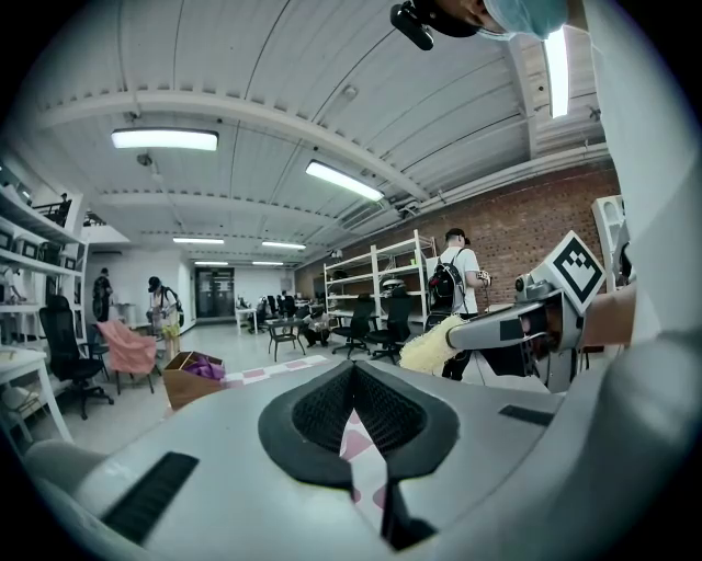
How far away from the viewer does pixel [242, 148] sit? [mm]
1529 millimetres.
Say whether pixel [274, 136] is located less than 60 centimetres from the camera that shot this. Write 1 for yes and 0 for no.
0
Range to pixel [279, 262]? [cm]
About 592.3 centimetres.
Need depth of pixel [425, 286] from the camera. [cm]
Somewhere near 247.7 centimetres.
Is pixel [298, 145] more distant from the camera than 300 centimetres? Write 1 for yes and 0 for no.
0
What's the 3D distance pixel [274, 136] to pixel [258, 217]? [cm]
Close to 231.3 centimetres.
